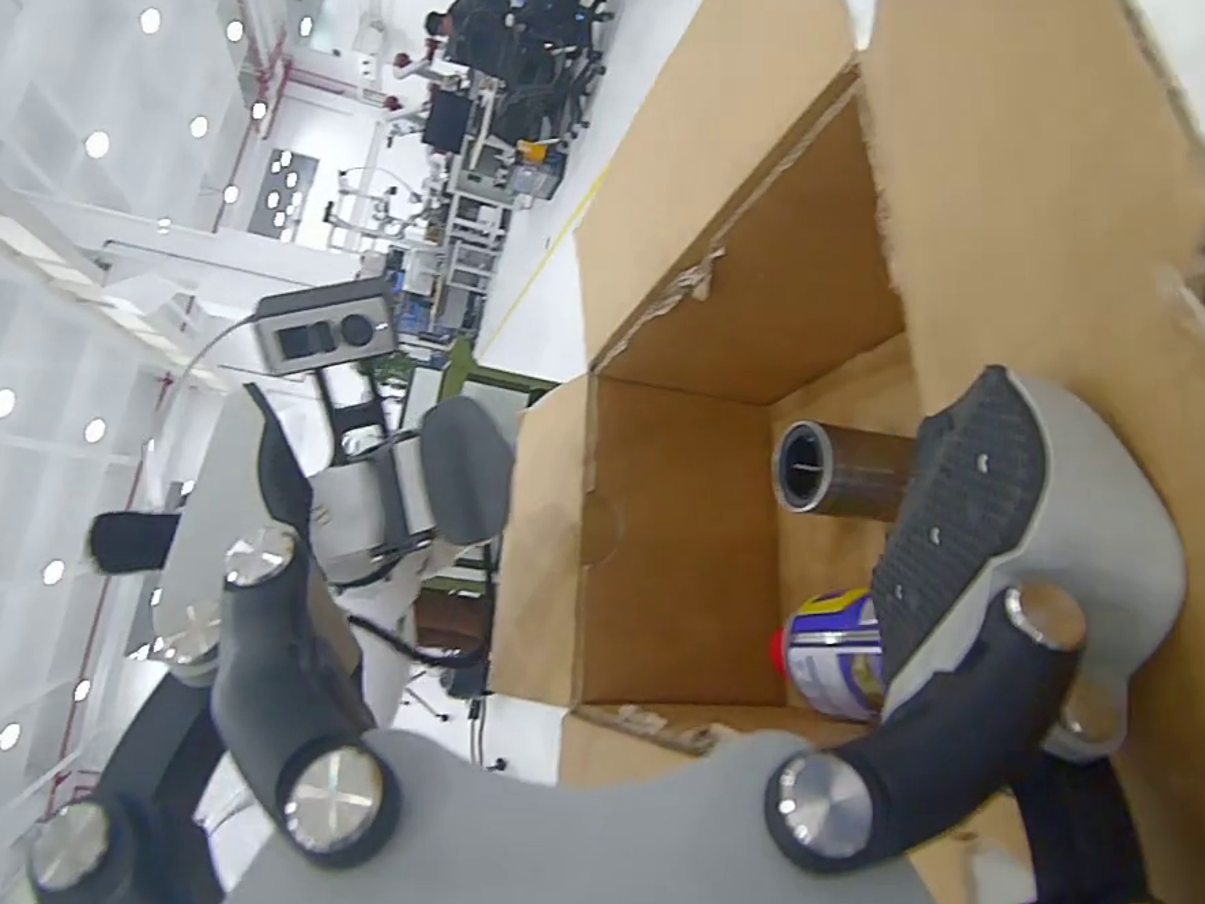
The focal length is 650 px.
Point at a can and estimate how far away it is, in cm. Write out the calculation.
Position in the image: (831, 650)
Edge pixels: (821, 595), (838, 719)
Size in the image = sqrt((838 - 821)^2 + (719 - 595)^2) = 125 px
Physical size ≈ 5.9 cm
Depth = focal length * physical size / size in the image = 650 * 5.9 / 125 = 30.7 cm
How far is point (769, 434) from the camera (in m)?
0.531
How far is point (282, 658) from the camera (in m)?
0.070
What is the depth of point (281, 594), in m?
0.078
